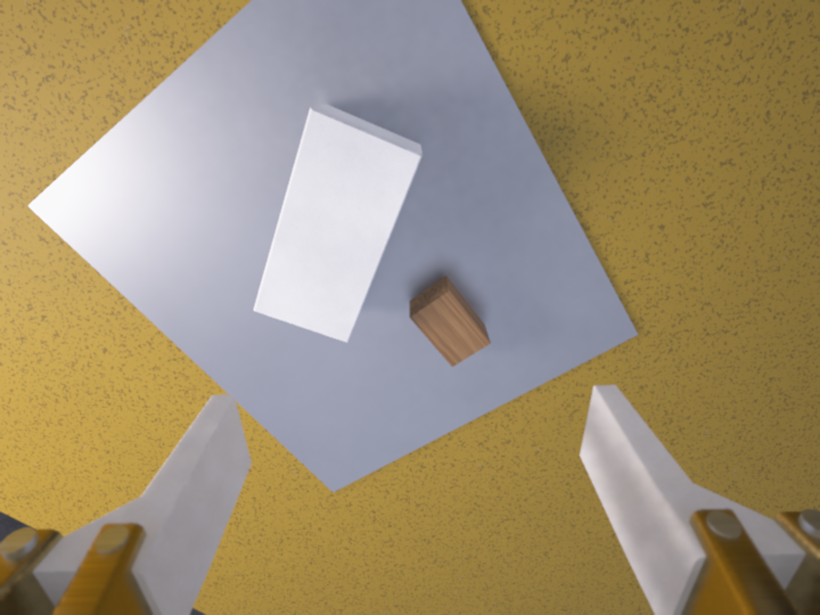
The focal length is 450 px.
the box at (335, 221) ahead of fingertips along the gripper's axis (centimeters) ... 14.7
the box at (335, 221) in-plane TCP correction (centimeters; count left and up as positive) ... [4.0, 1.0]
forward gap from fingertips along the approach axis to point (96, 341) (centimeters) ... 19.5
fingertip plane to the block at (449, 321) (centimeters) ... 16.7
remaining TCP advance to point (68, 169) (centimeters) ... 19.5
